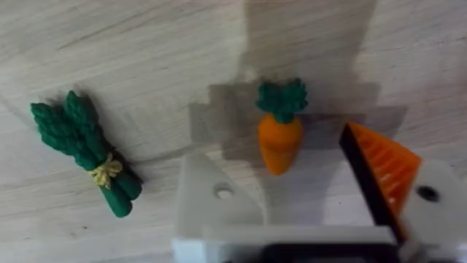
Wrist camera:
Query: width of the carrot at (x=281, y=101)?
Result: 2.7 centimeters
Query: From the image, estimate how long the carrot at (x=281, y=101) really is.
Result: 5.7 centimeters
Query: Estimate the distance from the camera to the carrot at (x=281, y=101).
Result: 16.2 centimeters
